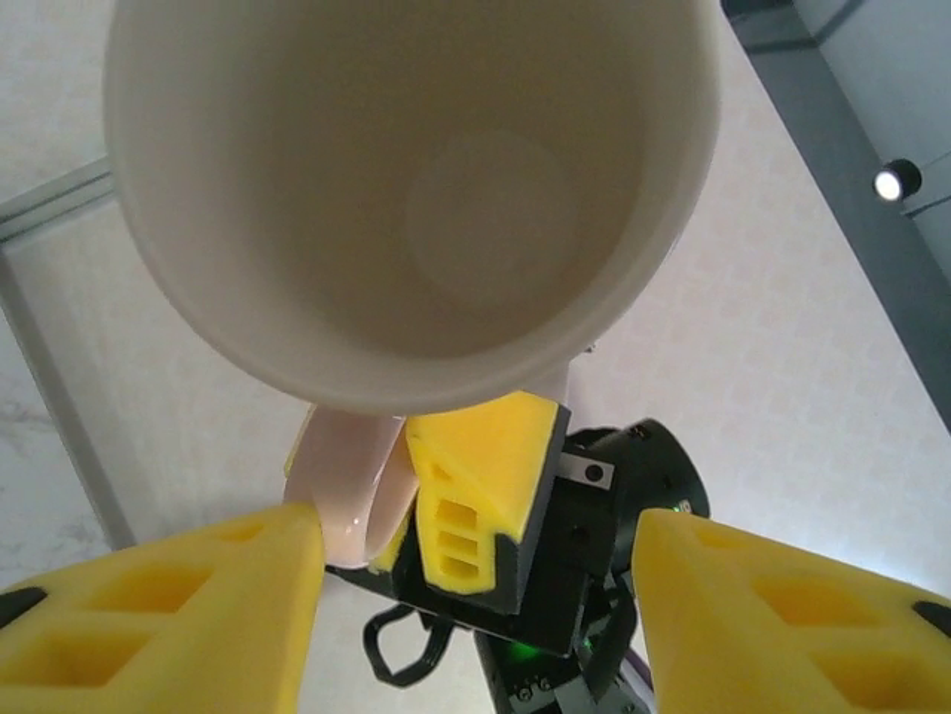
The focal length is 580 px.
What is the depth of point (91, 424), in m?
0.679
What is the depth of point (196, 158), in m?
0.094
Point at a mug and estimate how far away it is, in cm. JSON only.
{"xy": [440, 226], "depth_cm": 15.0}
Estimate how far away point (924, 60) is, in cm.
246.8
